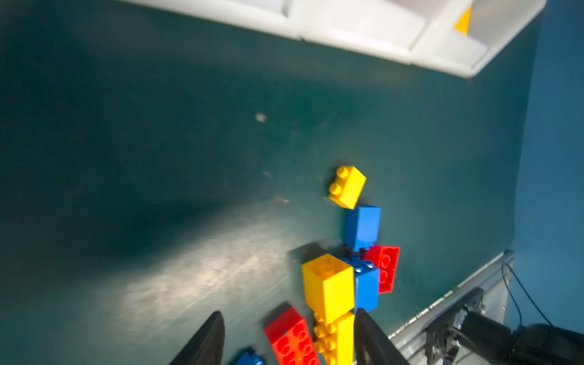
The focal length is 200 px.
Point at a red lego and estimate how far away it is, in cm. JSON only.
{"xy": [286, 331], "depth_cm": 16.9}
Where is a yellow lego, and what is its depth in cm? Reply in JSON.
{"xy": [345, 189], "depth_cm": 18.1}
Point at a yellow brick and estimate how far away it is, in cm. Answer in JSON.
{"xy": [333, 344], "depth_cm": 18.3}
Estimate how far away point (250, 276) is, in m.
0.163
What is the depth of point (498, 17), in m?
0.206
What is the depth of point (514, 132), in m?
0.402
